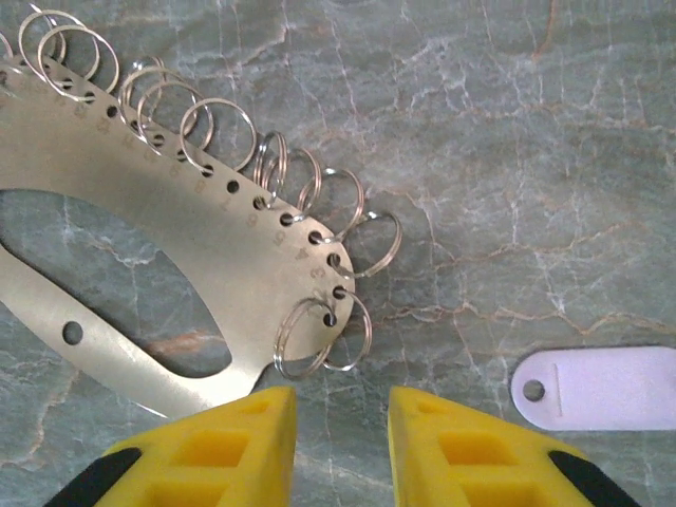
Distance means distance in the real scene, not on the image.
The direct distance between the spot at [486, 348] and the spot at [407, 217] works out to 4.4cm.
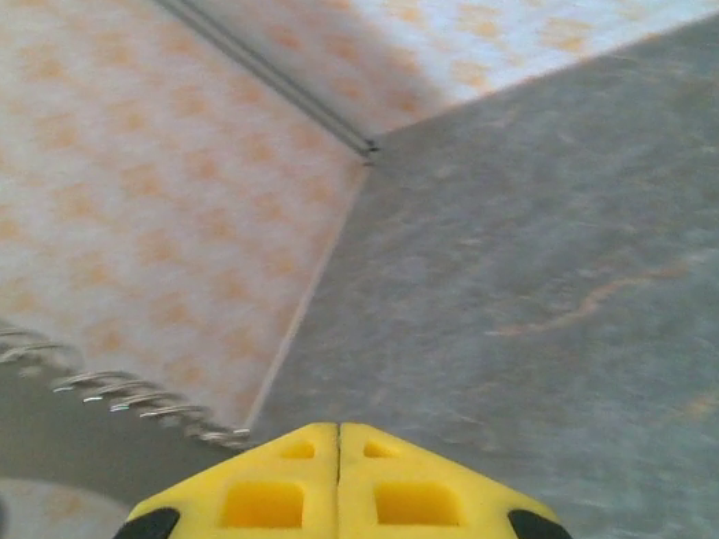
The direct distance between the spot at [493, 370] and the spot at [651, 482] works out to 15.4cm.
